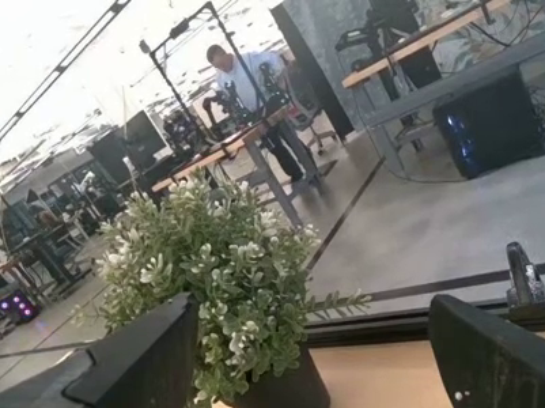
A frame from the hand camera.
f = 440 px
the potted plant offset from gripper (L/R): 4.8 cm left
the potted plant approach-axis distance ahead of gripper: 14.6 cm
